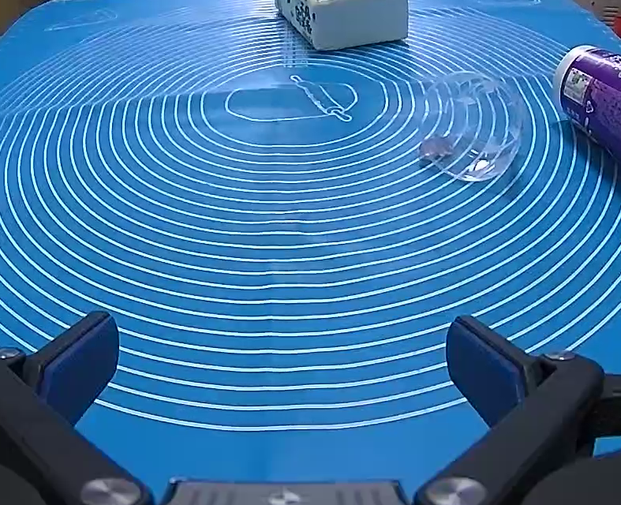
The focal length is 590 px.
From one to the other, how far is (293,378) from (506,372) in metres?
0.133

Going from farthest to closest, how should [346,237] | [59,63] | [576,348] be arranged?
[59,63]
[346,237]
[576,348]

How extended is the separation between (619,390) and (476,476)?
4.0 cm

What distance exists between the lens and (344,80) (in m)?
0.440

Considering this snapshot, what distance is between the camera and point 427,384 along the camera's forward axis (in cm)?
23.1

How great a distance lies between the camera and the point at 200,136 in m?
0.383

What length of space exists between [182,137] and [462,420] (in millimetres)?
263

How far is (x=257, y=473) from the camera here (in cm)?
20.3

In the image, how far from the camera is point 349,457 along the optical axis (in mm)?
207

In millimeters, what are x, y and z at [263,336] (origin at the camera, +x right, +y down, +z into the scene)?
(-20, 37, 254)

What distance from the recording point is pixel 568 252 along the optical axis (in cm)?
28.3

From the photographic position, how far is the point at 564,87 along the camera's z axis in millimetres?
355

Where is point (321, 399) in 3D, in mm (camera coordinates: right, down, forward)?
(5, 58, 228)

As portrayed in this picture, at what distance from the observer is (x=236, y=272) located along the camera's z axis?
0.930 feet

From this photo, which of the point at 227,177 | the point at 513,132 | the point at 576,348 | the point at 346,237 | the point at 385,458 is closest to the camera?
the point at 385,458

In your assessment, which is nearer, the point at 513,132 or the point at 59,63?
the point at 513,132

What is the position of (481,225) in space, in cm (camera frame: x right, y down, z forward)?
(9.1, -1.3, 30.3)

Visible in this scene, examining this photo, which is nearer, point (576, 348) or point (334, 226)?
point (576, 348)

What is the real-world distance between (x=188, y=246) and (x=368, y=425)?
0.137 meters

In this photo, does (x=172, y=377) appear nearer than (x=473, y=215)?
Yes

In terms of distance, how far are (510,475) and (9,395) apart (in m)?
0.072

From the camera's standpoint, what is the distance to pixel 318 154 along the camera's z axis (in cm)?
36.1
